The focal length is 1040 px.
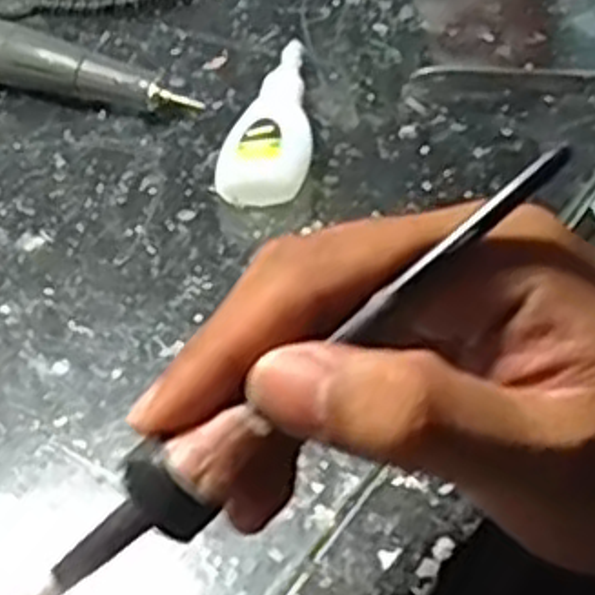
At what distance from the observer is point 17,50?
0.438 metres

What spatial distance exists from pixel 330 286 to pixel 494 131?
0.237 metres

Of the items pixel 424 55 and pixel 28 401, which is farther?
pixel 424 55

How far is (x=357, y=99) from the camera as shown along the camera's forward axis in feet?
1.461

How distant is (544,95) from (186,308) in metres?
0.180

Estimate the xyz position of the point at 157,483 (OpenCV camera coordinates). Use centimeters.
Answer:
(-2.8, 3.7, 21.2)

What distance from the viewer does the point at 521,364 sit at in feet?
0.719

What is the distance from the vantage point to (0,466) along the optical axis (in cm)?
33.2

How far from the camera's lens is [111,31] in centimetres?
47.8

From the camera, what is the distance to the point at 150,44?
474 millimetres

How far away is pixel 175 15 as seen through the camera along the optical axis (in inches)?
19.10

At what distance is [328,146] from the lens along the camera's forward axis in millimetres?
425

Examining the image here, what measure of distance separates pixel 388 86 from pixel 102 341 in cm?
17.4

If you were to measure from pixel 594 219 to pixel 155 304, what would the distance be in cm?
16.5

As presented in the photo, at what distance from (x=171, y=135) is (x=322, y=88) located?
70 mm

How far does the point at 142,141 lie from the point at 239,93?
0.049 meters

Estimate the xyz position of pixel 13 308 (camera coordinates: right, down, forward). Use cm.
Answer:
(-10.3, 0.4, 37.3)

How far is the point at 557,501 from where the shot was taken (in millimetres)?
211

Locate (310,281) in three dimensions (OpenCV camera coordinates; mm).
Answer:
(2, -4, 214)
